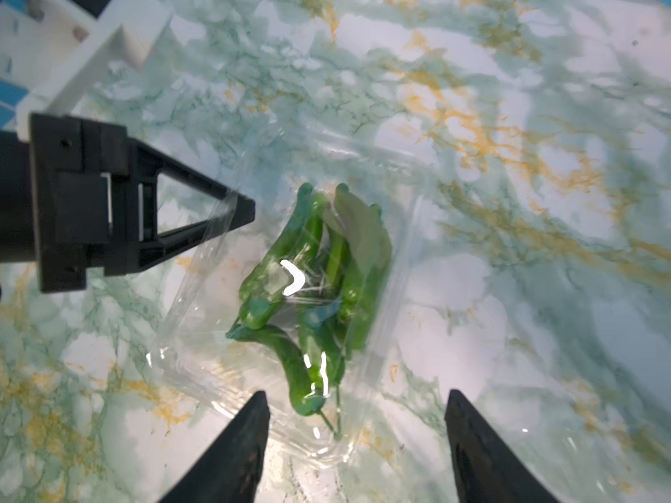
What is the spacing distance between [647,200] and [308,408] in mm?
297

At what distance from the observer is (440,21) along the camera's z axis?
273mm

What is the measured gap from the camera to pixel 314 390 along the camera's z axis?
6.81 inches

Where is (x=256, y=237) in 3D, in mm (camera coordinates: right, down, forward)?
(-68, -12, 253)

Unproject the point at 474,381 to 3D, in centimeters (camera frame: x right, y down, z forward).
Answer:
(10.4, 9.0, 20.5)

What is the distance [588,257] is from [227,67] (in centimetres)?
37.2

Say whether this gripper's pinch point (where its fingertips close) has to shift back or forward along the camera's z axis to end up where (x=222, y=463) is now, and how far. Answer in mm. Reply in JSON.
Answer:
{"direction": "back", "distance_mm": 31}

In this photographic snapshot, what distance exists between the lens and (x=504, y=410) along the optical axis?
0.20 meters

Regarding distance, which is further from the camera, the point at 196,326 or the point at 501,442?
the point at 196,326

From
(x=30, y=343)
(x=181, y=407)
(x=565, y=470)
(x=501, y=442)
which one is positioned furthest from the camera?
(x=30, y=343)

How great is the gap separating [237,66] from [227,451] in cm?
33.0

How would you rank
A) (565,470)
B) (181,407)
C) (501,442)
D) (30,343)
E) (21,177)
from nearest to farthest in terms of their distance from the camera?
(501,442)
(21,177)
(565,470)
(181,407)
(30,343)

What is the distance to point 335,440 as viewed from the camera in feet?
0.69

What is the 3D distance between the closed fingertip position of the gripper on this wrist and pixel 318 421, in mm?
140

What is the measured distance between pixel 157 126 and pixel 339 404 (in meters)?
0.30

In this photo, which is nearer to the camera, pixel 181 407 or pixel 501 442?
pixel 501 442

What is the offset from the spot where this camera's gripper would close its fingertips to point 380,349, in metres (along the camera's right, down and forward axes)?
(0.030, 0.022, 0.123)

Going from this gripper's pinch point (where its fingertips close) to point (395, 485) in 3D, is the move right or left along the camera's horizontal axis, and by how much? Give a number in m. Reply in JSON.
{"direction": "right", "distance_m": 0.037}

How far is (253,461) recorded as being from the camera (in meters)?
0.08

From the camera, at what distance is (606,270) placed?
0.677 feet

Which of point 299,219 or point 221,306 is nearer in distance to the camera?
point 299,219

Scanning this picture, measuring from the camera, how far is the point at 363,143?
25.7 centimetres

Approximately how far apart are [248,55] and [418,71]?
178 millimetres

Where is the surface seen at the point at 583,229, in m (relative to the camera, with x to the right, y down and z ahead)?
(0.198, -0.016, 0.214)

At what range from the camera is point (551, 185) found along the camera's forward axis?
22.5 cm

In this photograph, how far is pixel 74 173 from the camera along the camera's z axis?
5.08 inches

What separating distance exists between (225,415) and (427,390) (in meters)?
0.16
